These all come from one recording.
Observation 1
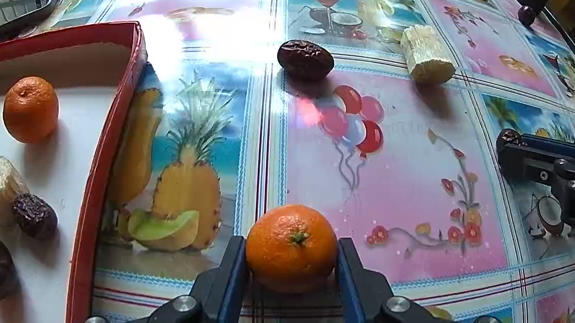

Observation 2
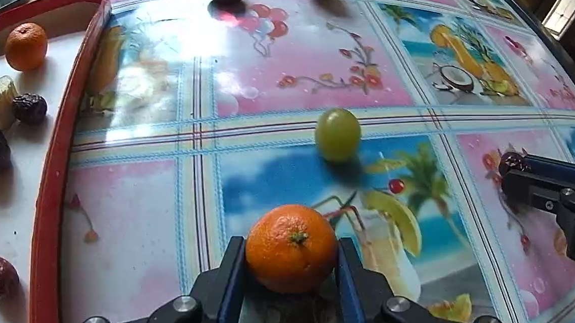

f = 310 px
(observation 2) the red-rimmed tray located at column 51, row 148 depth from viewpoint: 10.7 centimetres.
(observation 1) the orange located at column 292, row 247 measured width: 3.2 centimetres.
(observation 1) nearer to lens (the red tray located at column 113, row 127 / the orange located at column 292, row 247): The orange.
